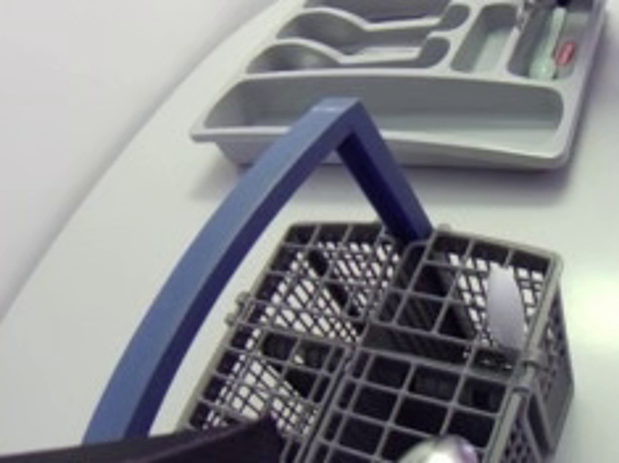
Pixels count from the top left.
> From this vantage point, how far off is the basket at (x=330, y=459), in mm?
It's 220 mm away.
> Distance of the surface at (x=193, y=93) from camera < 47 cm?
no
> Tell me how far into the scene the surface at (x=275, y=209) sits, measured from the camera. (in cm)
Approximately 18.9 cm.
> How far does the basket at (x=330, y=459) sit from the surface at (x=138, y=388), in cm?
9.7 cm or so.
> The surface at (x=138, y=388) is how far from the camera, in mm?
About 154 mm from the camera.
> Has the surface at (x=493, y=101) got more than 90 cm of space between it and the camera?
no
